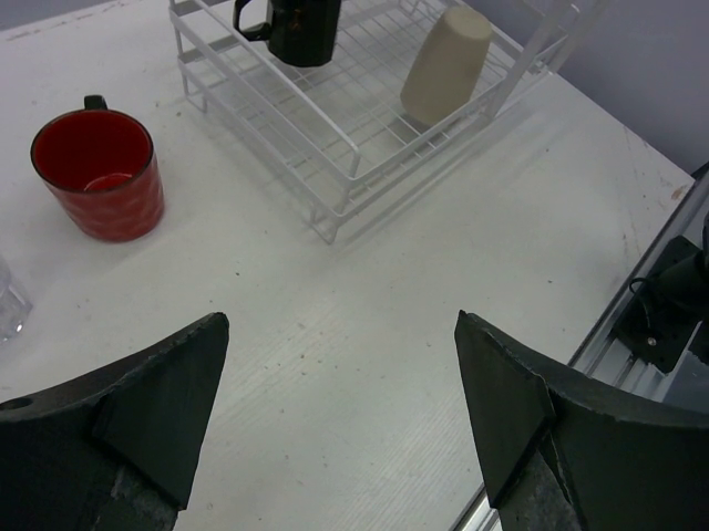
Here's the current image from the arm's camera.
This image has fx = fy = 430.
Answer this for the image: point [328, 342] closer to the camera than point [654, 48]? (Y/N)
Y

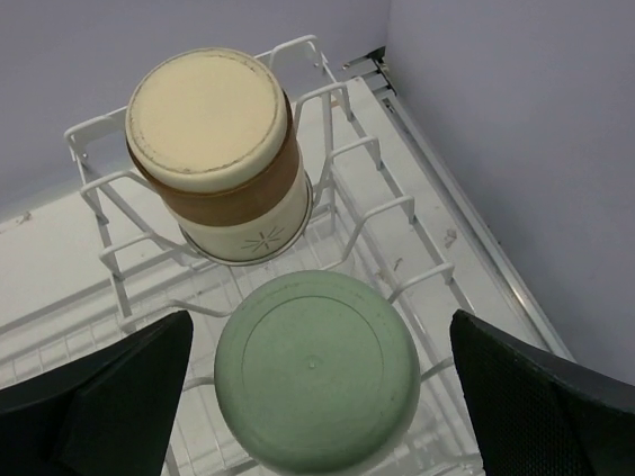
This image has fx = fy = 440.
Answer this for the image: point [456, 119] closer to the camera than point [363, 410]? (Y/N)
N

